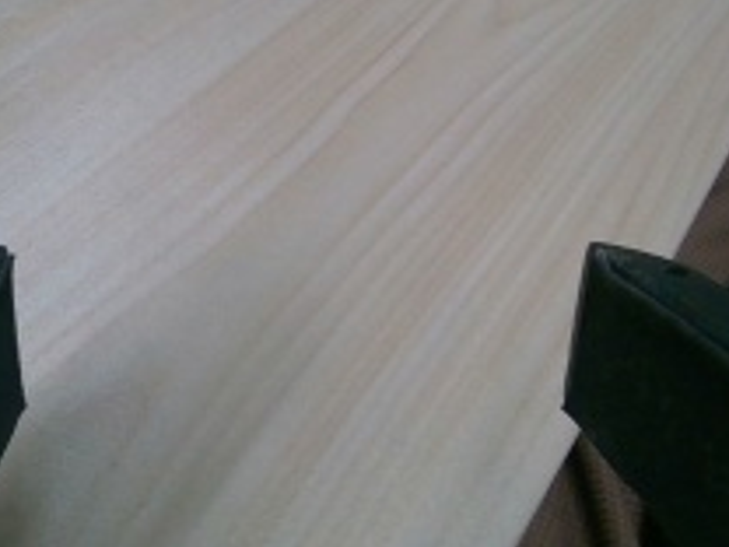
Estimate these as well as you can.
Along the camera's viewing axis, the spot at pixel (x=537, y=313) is 7.0 inches out.
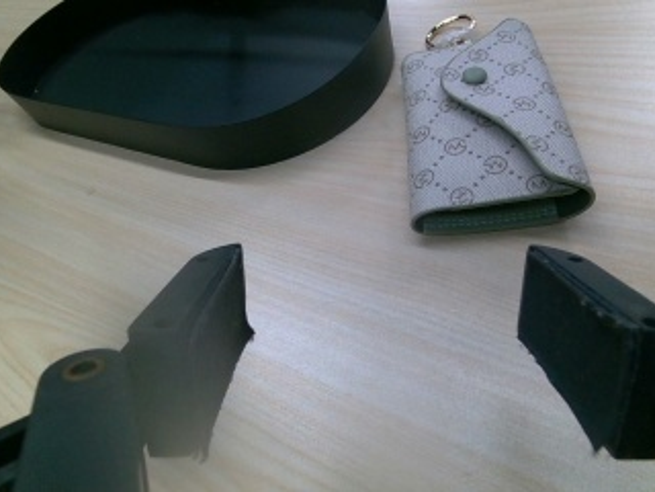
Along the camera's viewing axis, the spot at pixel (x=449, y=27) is 10.0 inches out.
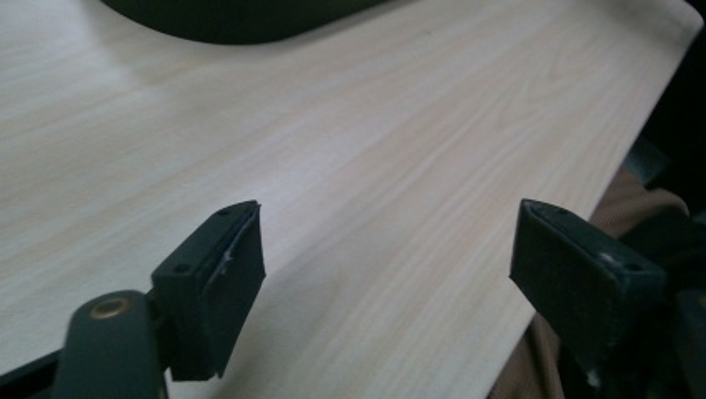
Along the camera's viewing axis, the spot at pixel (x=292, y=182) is 6.2 inches out.
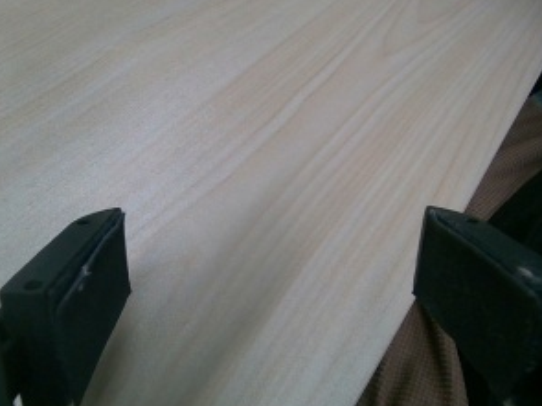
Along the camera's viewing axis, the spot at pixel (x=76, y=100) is 5.3 inches out.
